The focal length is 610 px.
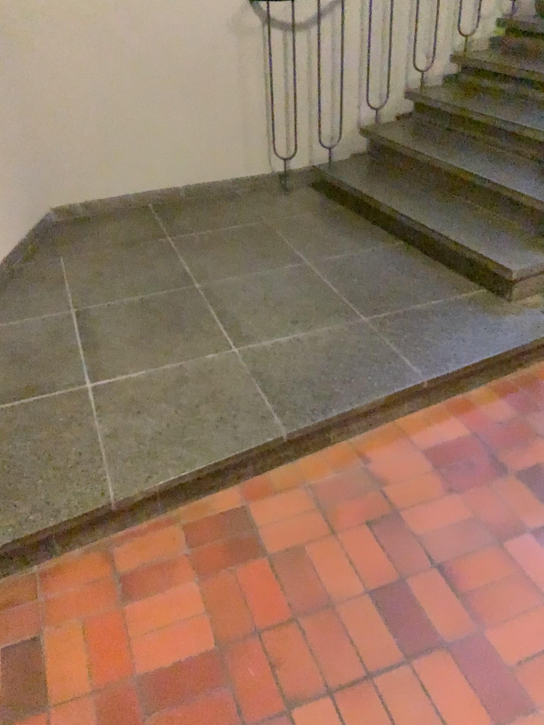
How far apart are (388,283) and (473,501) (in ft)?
3.79

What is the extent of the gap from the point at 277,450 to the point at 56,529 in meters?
0.69

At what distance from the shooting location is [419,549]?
66.6 inches

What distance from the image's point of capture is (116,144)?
343 cm

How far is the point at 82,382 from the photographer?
2.18 metres

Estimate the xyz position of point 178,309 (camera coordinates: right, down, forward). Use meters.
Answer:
(-0.39, -0.20, 2.59)

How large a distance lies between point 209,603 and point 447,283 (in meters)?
1.73

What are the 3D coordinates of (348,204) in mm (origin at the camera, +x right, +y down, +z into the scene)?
(437, -848, 3406)

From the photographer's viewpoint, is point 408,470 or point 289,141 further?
point 289,141

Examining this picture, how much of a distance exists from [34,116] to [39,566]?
2.40 m

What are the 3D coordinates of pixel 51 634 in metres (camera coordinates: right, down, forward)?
(-0.56, 0.71, 1.53)

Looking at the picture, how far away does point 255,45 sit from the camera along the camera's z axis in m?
3.41

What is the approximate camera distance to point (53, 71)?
10.3 ft

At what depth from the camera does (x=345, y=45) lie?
358 cm

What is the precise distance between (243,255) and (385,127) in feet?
4.15

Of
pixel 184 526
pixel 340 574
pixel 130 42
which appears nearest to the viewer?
pixel 340 574

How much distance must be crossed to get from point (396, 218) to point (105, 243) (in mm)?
1516

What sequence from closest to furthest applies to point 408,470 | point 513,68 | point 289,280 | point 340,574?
point 340,574, point 408,470, point 289,280, point 513,68

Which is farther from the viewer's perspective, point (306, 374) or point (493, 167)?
point (493, 167)

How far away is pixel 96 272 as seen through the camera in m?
2.93

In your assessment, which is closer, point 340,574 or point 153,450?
point 340,574

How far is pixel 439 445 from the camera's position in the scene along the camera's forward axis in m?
2.04

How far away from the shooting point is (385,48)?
3.68 m
